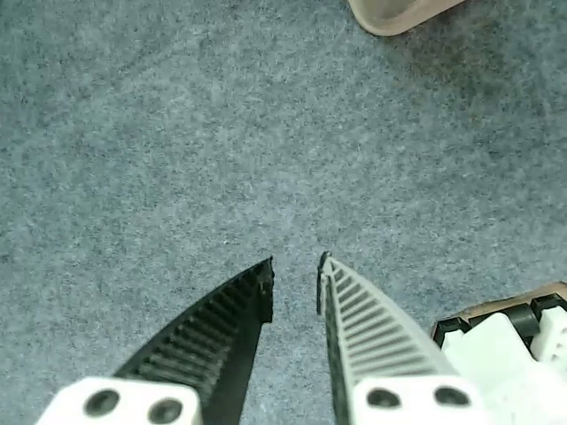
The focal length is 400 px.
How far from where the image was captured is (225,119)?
0.24 m

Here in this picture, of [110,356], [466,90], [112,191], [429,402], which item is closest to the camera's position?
[429,402]

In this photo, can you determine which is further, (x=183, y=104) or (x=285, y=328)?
(x=285, y=328)

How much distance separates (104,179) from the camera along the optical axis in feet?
0.86

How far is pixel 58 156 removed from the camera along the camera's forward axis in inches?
10.42

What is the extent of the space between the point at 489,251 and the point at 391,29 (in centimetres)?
13.4

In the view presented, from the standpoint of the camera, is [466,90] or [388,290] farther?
[388,290]

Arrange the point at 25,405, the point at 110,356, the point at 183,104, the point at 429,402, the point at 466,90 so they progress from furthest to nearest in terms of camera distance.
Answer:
the point at 25,405
the point at 110,356
the point at 183,104
the point at 466,90
the point at 429,402

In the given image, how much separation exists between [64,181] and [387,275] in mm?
221

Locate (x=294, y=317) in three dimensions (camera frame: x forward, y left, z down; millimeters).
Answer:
(267, -8, 70)

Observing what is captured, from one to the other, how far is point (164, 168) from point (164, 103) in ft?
0.13

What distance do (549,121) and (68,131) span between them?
27.9 cm

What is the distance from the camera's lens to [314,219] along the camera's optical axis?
24.4cm

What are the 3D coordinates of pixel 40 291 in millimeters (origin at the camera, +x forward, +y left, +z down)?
(303, 183, 59)

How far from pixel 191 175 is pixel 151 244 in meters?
0.06

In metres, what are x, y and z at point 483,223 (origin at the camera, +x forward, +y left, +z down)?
(0.226, -0.113, 0.006)

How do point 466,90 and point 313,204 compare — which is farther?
point 313,204

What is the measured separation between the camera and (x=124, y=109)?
0.25 meters

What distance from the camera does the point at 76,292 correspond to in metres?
0.30

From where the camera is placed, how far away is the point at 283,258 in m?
0.26

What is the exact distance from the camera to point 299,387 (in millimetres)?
284

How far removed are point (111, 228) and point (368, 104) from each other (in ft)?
0.61

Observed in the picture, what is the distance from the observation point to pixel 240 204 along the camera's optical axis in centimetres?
25.1
